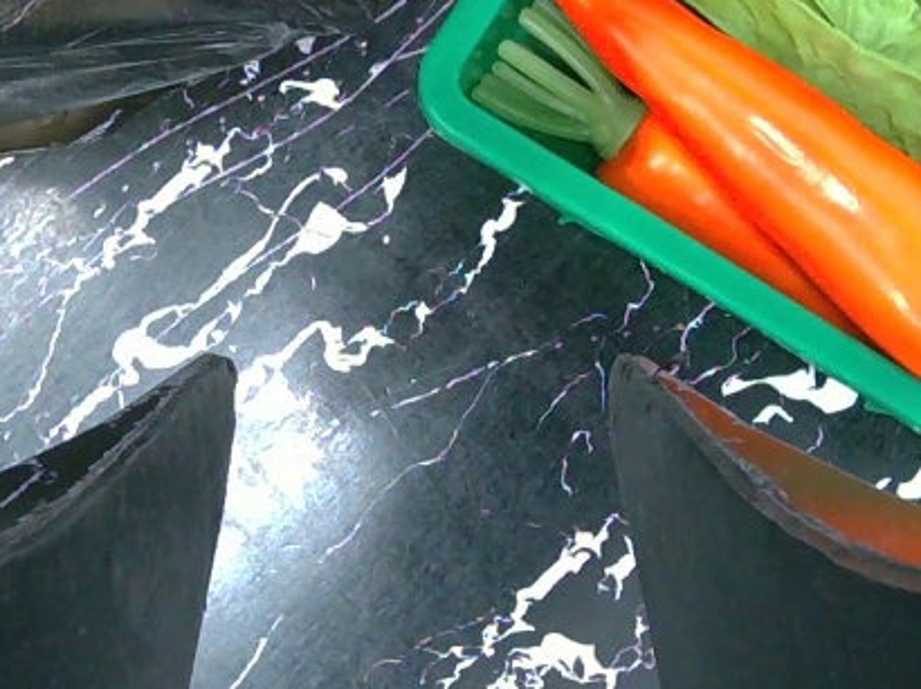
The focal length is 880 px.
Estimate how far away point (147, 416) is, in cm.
11.3
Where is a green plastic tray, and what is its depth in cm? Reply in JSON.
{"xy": [553, 169], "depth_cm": 24.9}
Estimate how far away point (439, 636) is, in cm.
30.7
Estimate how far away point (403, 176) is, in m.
0.310
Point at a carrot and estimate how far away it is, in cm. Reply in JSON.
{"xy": [899, 252], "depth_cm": 23.7}
